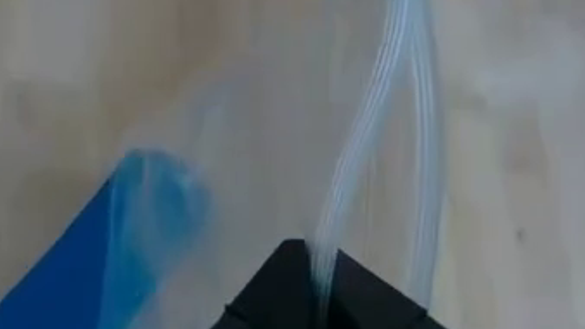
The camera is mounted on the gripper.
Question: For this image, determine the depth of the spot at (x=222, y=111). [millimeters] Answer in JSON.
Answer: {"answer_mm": 314}

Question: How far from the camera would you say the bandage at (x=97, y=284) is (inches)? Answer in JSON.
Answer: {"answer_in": 9.5}

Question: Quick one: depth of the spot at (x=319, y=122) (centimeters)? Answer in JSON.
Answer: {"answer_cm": 33.6}

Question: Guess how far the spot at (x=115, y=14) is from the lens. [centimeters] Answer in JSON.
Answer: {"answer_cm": 31.0}

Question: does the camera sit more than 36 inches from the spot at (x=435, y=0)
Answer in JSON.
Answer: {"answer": false}

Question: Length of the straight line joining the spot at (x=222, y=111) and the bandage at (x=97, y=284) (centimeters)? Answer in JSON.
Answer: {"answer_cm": 12.0}

